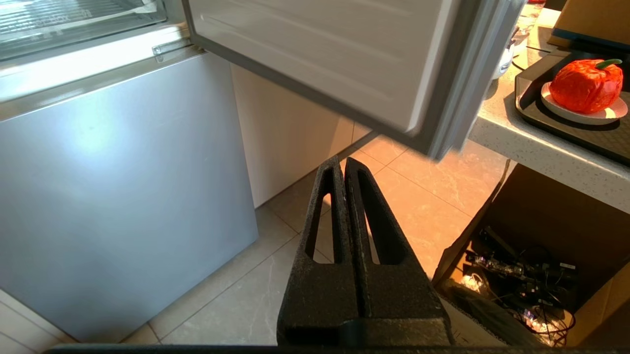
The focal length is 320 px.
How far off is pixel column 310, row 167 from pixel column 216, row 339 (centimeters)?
79 centimeters
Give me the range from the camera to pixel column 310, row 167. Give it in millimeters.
1485 millimeters
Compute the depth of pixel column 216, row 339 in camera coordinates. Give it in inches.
41 inches
